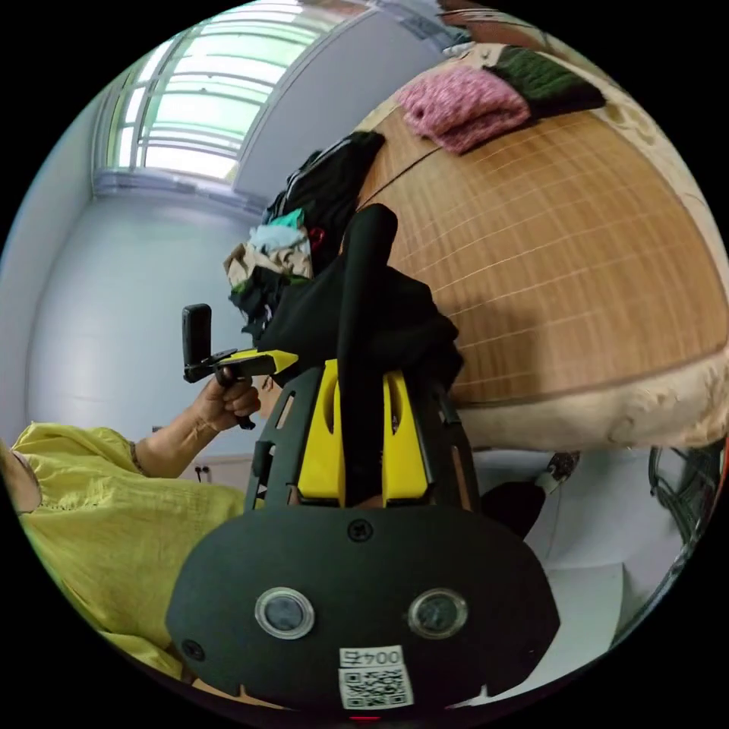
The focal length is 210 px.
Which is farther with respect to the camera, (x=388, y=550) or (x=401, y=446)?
(x=401, y=446)

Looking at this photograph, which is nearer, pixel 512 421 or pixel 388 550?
pixel 388 550

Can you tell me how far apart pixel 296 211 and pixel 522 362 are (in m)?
0.806

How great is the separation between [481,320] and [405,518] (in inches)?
13.37

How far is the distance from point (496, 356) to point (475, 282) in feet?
0.435

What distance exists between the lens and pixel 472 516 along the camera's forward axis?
0.150 ft

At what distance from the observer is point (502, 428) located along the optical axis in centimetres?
27.7

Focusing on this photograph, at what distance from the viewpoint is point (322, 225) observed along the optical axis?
0.628m

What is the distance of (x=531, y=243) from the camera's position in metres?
0.239

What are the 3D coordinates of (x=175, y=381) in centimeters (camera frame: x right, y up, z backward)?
(-154.6, -8.5, -130.9)

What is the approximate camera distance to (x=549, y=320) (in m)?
0.229

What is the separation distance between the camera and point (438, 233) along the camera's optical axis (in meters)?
0.377

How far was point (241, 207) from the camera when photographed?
1593 mm

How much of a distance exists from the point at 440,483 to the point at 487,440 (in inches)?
12.15

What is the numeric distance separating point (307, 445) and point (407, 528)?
0.044 meters

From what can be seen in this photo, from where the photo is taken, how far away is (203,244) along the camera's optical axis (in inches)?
57.63

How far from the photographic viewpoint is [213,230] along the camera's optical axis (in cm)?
151.9

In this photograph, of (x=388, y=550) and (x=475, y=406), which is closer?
(x=388, y=550)

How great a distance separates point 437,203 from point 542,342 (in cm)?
37.5

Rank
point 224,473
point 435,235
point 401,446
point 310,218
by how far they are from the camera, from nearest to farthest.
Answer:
point 401,446 < point 435,235 < point 310,218 < point 224,473

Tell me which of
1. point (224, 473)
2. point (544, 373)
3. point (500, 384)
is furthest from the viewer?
point (224, 473)

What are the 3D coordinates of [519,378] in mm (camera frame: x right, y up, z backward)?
(221, -11, -259)

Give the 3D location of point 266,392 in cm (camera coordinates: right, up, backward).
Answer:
(-55.2, -12.1, -110.3)
